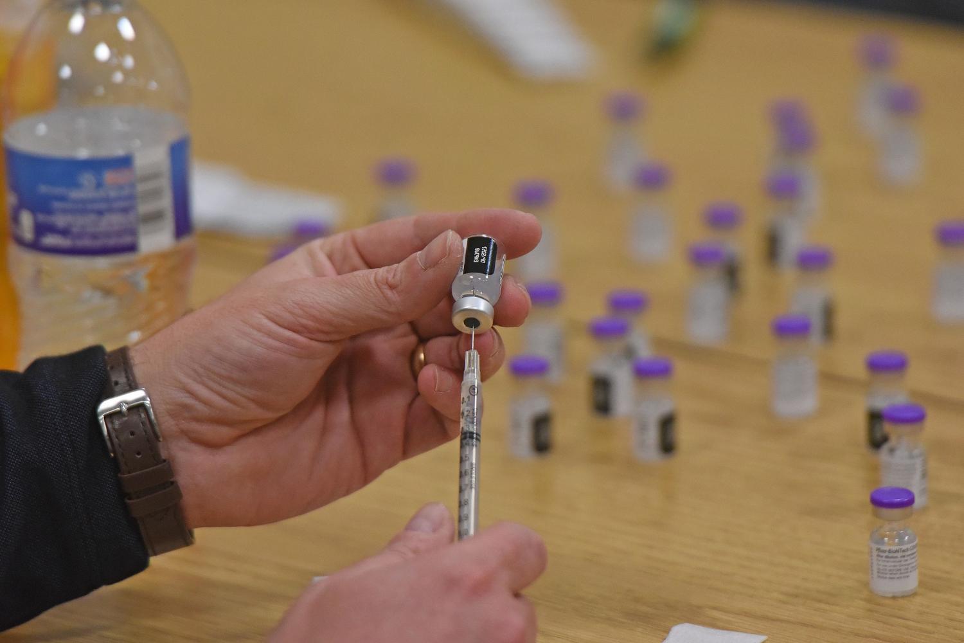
Confirm or deny: the vaccine vial located at (x=892, y=543) is wider than 4 cm.

no

what is distance of the wristwatch to the camera
(in centimeters) No need to be exact. Leave out the unit.

68

Can you tell how far the vaccine vial located at (x=892, y=543) is from the camera, in centimeters? No need to be exact. Leave out the unit.

69

